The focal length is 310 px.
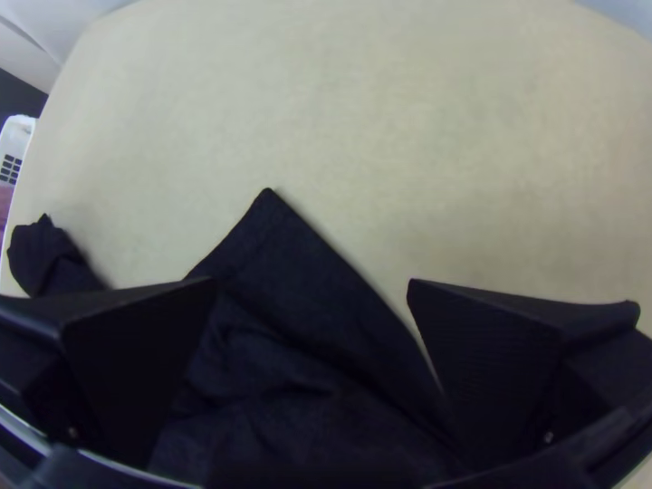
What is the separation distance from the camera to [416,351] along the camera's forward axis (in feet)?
0.53

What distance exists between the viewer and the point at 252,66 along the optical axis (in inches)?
8.47

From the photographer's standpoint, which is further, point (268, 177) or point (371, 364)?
point (268, 177)

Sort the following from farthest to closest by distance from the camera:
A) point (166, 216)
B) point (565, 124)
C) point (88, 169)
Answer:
point (88, 169)
point (166, 216)
point (565, 124)

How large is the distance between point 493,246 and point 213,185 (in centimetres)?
19.0

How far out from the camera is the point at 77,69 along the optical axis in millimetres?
320

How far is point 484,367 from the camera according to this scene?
0.216ft

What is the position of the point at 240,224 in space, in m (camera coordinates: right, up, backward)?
(-0.056, 0.013, -0.198)

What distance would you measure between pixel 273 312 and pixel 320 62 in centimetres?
17.7

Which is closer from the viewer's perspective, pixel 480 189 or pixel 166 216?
pixel 480 189

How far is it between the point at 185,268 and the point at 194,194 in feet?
0.18

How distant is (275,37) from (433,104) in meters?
0.14

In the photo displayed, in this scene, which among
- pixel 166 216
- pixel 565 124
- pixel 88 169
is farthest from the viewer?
pixel 88 169

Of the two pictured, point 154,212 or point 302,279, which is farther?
point 154,212

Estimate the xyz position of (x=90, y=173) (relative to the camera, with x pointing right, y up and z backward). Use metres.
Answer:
(-0.257, 0.069, -0.261)

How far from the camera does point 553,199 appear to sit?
0.495ft

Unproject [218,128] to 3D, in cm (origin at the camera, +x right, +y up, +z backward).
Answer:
(-8.2, 8.8, -21.6)

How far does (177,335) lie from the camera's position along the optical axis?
0.08 m

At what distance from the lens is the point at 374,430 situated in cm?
15.9

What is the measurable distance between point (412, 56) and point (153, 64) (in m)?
0.26

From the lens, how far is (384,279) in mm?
175

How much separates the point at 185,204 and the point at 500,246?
216mm

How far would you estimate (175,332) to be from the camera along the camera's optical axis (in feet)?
0.25
